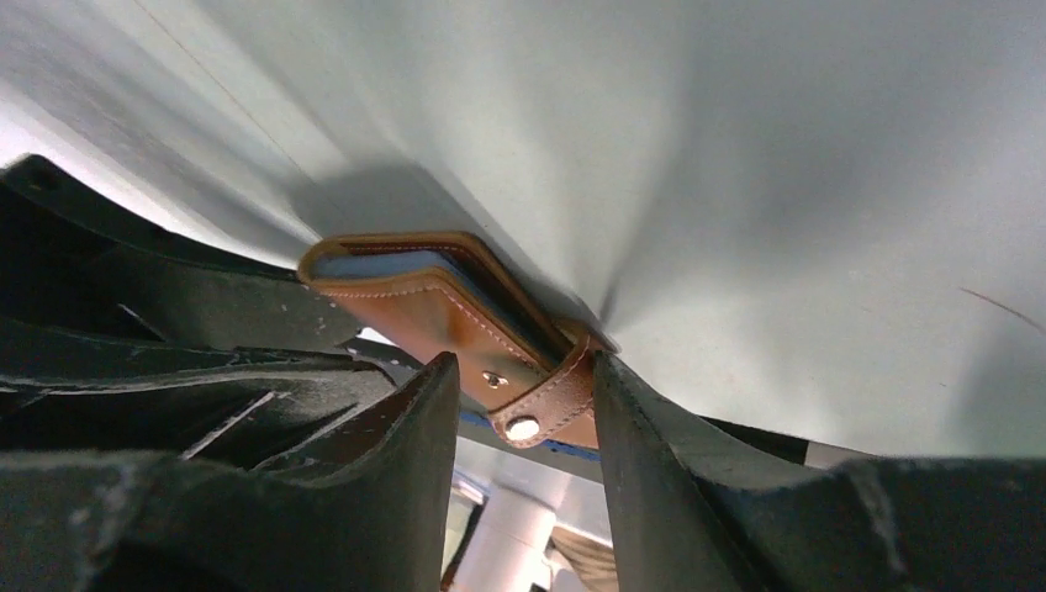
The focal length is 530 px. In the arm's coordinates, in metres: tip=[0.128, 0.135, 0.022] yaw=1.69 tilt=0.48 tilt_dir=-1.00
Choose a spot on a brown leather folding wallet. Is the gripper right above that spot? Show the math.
Brown leather folding wallet: at (423, 284)
Going straight down, the gripper lands at: (525, 359)
Error right in the picture ≈ -0.026 m
Error up in the picture ≈ 0.026 m
Picture right, in the arm's axes = (cos(yaw), sin(yaw)) = (cos(1.69), sin(1.69)) = (-0.119, 0.993)
Picture up, in the arm's axes = (-sin(yaw), cos(yaw)) = (-0.993, -0.119)
Move = error right × picture right + error up × picture up = -0.026 × (-0.119, 0.993) + 0.026 × (-0.993, -0.119) = (-0.023, -0.029) m
New position = tip + move = (0.128, 0.135) + (-0.023, -0.029) = (0.105, 0.106) m
Distance to move = √((-0.023)² + (-0.029)²) = 0.037 m
Lined up (within 0.02 m)? 0.037 ≥ 0.02, so no
